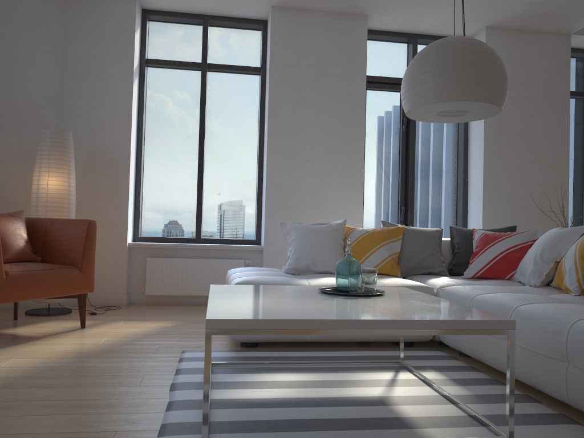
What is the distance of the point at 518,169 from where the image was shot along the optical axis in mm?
5407

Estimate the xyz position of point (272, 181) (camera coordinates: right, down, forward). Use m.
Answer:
(-0.20, -0.37, 5.01)

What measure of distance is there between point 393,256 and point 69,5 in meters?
3.79

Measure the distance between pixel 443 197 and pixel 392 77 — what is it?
4.82 feet

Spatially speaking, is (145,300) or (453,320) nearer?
(453,320)

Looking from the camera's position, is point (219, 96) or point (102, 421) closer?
point (102, 421)

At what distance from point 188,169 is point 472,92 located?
133 inches

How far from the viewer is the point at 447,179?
19.0 feet

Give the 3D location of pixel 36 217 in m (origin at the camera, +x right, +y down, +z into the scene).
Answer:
(-2.10, -0.02, 4.15)

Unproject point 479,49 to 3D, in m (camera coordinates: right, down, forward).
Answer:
(1.01, -0.91, 2.72)

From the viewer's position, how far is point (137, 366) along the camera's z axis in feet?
8.81

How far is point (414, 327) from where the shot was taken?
68.7 inches

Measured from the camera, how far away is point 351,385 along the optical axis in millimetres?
2423

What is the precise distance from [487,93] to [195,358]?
85.1 inches

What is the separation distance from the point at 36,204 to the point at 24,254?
819mm

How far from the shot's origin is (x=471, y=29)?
548cm

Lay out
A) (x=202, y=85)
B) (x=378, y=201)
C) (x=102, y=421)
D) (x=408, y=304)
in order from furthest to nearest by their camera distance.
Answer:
(x=378, y=201)
(x=202, y=85)
(x=408, y=304)
(x=102, y=421)

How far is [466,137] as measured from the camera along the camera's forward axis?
4.58 m

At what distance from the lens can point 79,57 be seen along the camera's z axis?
4.77 m

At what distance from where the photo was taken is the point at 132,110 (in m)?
4.83

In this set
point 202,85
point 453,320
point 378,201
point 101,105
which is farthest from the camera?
point 378,201

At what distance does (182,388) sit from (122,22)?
12.6ft
